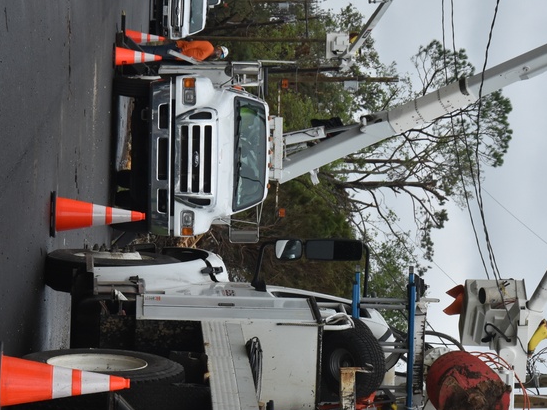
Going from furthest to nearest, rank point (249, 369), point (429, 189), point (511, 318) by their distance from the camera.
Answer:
point (429, 189) → point (511, 318) → point (249, 369)

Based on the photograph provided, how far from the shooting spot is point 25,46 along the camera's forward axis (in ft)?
28.7

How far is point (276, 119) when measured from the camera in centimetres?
1374

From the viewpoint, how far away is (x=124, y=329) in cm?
850

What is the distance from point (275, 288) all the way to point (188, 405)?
4000mm

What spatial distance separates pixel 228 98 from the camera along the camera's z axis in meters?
12.8

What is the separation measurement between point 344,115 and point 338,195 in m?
3.63

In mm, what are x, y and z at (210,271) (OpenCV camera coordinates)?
(-665, 708, 10164)

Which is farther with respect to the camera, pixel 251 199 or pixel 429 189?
pixel 429 189

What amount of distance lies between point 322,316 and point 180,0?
55.1 ft

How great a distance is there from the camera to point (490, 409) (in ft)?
31.6

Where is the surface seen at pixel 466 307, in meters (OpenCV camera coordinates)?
(2.42, 1.28, 11.74)

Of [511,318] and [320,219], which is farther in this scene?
[320,219]

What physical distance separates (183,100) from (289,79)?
2341 cm

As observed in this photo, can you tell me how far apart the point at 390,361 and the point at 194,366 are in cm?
290

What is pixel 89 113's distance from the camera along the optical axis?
13074mm

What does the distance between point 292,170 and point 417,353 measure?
4305 millimetres

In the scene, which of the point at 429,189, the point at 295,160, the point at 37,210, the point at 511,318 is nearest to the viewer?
the point at 37,210

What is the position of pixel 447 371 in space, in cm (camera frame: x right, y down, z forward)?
(181, 173, 972)

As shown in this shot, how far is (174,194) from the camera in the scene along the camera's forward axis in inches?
494

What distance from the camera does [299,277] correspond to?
33.7 m

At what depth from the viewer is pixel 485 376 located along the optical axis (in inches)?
384

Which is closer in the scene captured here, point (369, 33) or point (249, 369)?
point (249, 369)
